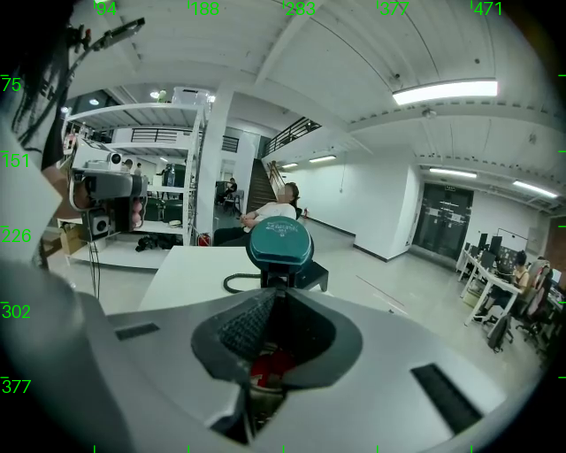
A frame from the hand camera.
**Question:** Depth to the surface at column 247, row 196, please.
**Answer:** It's 3.74 m away.

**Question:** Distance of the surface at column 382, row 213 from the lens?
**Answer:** The surface at column 382, row 213 sits about 2.86 m away.

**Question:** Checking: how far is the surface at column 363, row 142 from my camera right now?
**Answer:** Depth: 2.63 m.

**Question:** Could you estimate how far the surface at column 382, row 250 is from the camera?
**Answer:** I'd estimate 2.84 m.

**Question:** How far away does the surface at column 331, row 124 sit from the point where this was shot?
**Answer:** I'd say 2.16 m.

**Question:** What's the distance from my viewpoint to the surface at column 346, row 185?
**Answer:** The surface at column 346, row 185 sits about 3.81 m away.

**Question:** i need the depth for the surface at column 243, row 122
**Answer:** Maybe 5.90 m.

